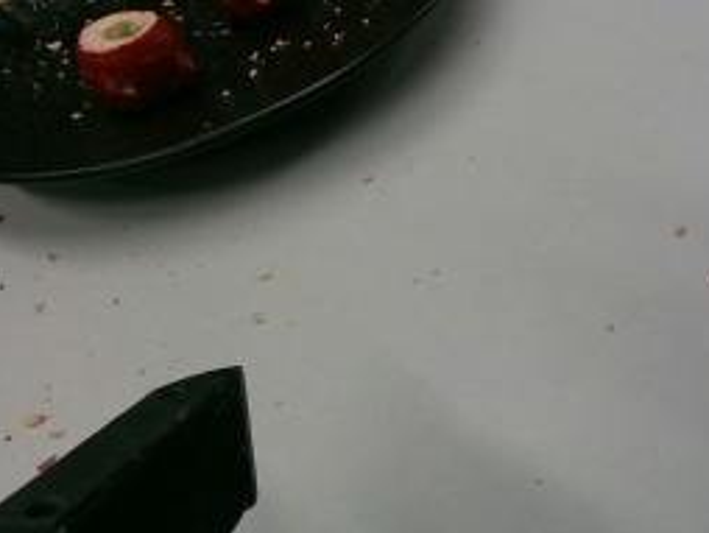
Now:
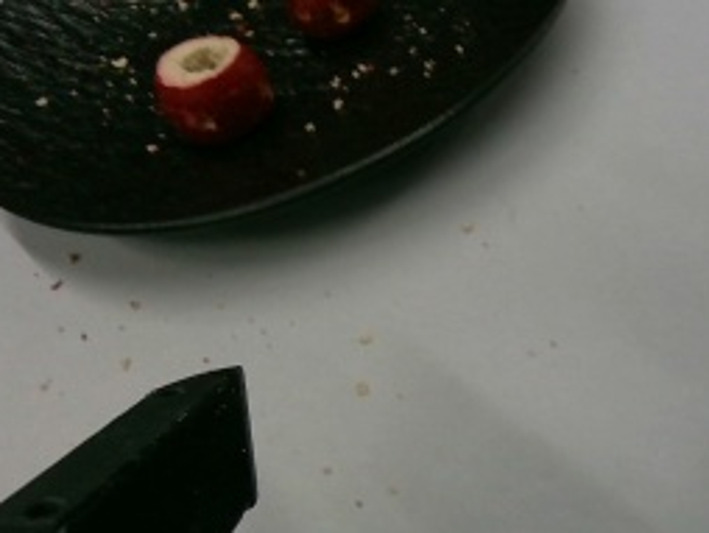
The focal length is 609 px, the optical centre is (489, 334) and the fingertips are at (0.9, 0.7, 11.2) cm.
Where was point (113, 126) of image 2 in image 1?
[41, 99]
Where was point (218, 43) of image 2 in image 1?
[139, 17]
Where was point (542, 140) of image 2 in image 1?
[444, 102]
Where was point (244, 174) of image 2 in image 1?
[158, 132]
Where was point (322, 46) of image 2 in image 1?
[245, 26]
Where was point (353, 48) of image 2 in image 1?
[273, 28]
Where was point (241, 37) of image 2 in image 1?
[166, 16]
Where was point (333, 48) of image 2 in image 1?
[255, 28]
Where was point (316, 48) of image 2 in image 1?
[240, 29]
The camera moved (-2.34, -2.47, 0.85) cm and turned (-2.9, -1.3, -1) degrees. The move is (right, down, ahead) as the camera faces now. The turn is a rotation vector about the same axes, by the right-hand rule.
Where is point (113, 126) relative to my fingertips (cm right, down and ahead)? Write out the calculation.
Match in image 1: (41, 99)
Lens distortion: small
Without the rotation = (41, 99) rotated by (2.9, 1.3, 1) degrees = (57, 59)
Shift in y = 59 - 126 = -67 px
Pixels from centre = 59 - 334 = -275 px
Depth = (focal length × move down - pixels from centre × move ahead) / shift = (609 × (-2.47) - (-275) × 0.85) / (-67) = (-1504.23 - (-233.75)) / (-67) = -1270.48 / (-67) = 19.0 cm
Right of the camera ≈ -11.9 cm
Down from the camera ≈ -6.5 cm
Offset = (right, down, depth) - fingertips = (-11.9, -6.5, 19.0) - (0.9, 0.7, 11.2) = (-12.8, -7.2, 7.8) cm
If I closed now, would that point be between the fingertips? no
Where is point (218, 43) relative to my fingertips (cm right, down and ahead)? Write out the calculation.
Match in image 1: (139, 17)
Lens distortion: small
Without the rotation = (139, 17) rotated by (2.9, 1.3, 1) degrees = (153, -25)
Shift in y = -25 - 43 = -68 px
Pixels from centre = -25 - 334 = -359 px
Depth = (focal length × move down - pixels from centre × move ahead) / shift = (609 × (-2.47) - (-359) × 0.85) / (-68) = (-1504.23 - (-305.15)) / (-68) = -1199.08 / (-68) = 17.6 cm
Right of the camera = (x - centre x) × depth / focal length = (218 - 489) × 17.6 / 609 = -7.8 cm
Down from the camera = (y - centre y) × depth / focal length = (43 - 334) × 17.6 / 609 = -8.4 cm
Offset = (right, down, depth) - fingertips = (-7.8, -8.4, 17.6) - (0.9, 0.7, 11.2) = (-8.7, -9.1, 6.4) cm
If I closed now, would that point be between the fingertips? no
